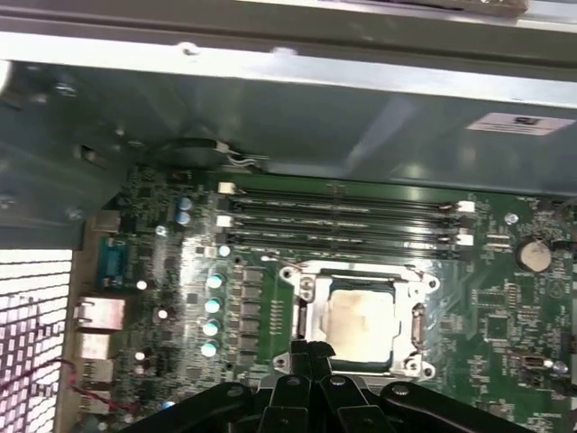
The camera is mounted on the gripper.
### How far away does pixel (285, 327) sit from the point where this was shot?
I'd say 22.6 centimetres.

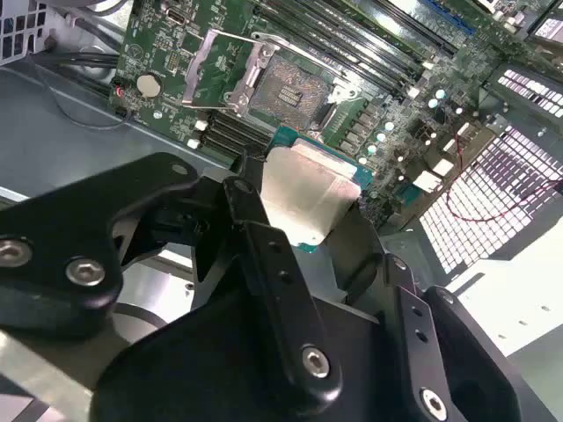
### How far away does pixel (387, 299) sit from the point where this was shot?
I'd say 9.8 centimetres.

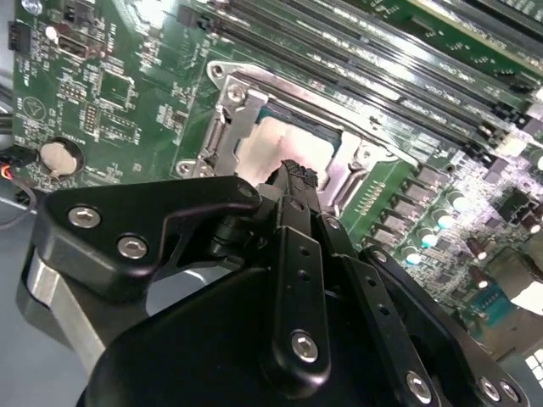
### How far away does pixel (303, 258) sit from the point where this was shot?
I'd say 8.9 centimetres.

